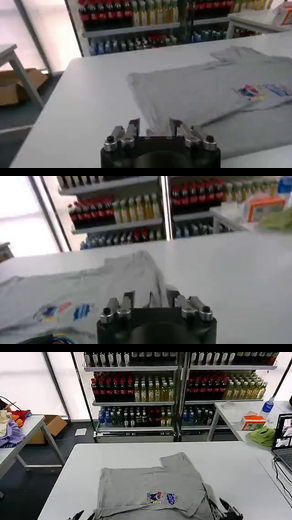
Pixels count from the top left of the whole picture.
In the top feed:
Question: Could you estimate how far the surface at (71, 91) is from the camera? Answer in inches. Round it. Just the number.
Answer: 18

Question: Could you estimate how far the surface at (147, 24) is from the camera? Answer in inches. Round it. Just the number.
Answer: 54

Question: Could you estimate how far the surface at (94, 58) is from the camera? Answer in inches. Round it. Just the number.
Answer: 26

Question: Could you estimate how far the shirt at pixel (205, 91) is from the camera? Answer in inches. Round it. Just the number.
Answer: 17

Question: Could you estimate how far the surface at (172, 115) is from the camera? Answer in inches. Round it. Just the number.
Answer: 14

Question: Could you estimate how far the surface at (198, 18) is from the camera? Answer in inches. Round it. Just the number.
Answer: 56

